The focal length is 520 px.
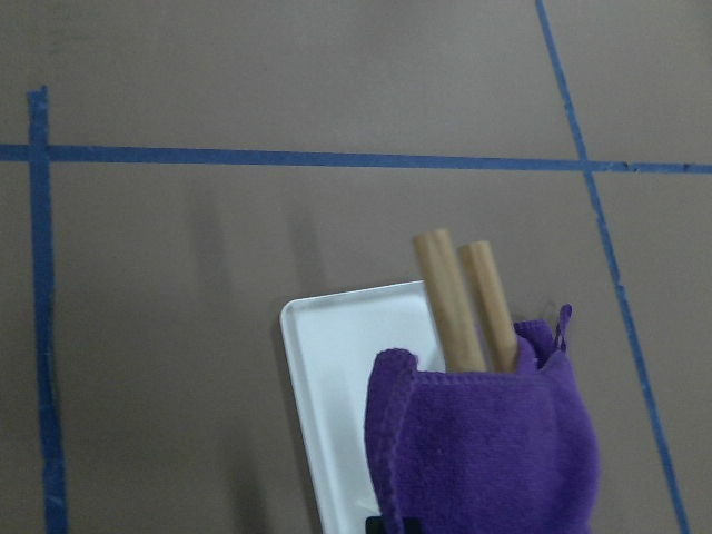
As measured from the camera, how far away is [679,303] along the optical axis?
439 mm

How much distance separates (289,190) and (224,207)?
1.73 inches

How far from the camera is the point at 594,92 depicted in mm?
467

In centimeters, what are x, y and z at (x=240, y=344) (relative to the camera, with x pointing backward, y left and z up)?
(-30.0, 6.7, -4.3)

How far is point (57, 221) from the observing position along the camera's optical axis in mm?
281

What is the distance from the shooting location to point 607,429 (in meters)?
0.38

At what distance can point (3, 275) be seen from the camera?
26.5 centimetres

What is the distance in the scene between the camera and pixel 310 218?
0.34m

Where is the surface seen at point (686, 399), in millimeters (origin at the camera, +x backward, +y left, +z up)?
(-415, -266, -105)

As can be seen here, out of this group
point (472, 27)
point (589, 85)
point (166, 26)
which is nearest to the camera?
point (166, 26)

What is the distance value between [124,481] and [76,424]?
0.04 meters

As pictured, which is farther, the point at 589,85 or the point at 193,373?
the point at 589,85

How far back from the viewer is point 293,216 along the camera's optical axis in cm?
33.2

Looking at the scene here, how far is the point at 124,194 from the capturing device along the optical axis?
0.30m

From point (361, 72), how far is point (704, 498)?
1.368 feet

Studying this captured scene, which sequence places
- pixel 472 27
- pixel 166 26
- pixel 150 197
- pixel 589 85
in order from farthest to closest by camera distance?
pixel 589 85 → pixel 472 27 → pixel 166 26 → pixel 150 197

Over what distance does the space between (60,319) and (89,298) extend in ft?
0.06

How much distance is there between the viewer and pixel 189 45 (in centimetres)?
33.5

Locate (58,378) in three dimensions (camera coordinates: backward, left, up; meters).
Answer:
(-0.263, 0.152, -0.055)

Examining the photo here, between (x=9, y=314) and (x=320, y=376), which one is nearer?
(x=9, y=314)

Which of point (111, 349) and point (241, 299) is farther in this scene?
point (241, 299)

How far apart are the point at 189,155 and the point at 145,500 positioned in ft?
0.64

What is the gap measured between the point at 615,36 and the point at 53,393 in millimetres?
551
